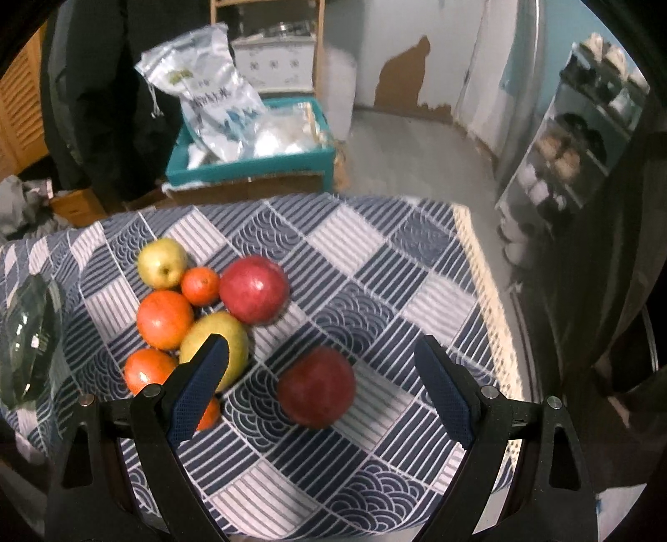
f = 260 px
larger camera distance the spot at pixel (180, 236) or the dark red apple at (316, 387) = spot at pixel (180, 236)
